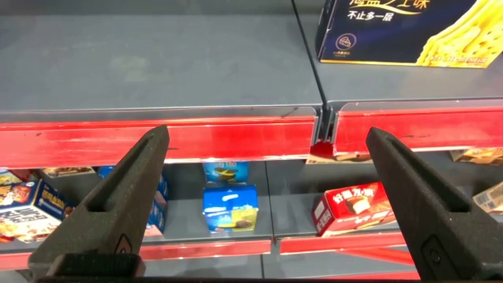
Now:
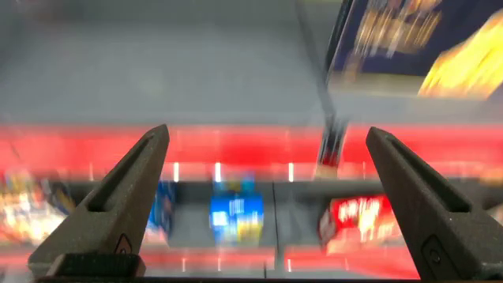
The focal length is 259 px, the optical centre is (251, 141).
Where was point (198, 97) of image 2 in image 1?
[182, 77]
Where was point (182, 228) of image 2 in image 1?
[176, 220]
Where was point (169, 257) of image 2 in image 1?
[164, 248]
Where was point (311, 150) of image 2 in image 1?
[303, 129]
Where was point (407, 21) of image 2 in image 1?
out of view
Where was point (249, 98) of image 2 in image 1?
[236, 76]
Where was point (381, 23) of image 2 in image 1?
out of view
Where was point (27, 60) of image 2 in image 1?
out of view
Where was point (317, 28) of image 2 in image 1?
[308, 5]
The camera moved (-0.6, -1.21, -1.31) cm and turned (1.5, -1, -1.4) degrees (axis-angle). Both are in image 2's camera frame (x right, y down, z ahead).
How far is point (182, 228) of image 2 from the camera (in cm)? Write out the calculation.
Same point in image 1: (176, 220)
Lens distortion: small
Without the rotation = (176, 220) rotated by (-1.5, 1, 1.4) degrees = (178, 225)
Shift in x = 178 - 182 = -4 px, too small to triangulate
Depth by eye ≈ 59.5 cm
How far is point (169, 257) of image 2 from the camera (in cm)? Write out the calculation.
Same point in image 1: (164, 248)
Lens distortion: small
Without the rotation = (164, 248) rotated by (-1.5, 1, 1.4) degrees = (165, 253)
Shift in x = 165 - 169 = -4 px, too small to triangulate
Depth by eye ≈ 56.5 cm
